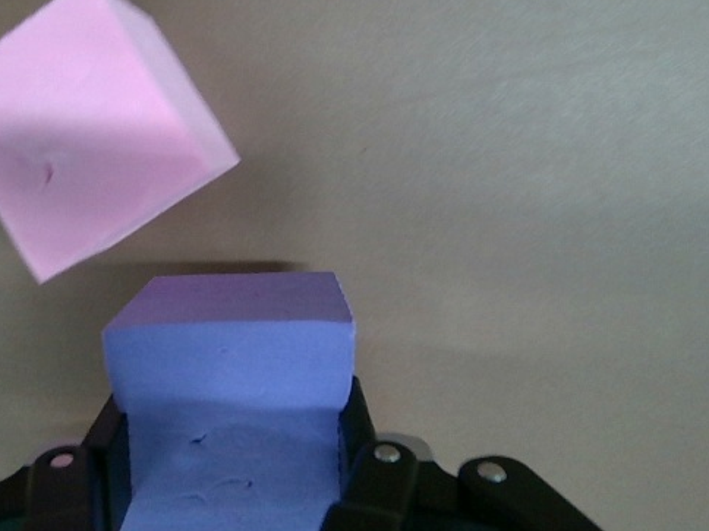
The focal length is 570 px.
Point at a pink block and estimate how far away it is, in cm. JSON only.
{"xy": [78, 122], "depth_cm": 15.2}
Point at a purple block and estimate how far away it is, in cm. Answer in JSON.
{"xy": [232, 366], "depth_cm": 12.8}
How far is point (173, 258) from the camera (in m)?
0.217
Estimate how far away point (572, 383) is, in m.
0.212
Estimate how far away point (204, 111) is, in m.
0.196
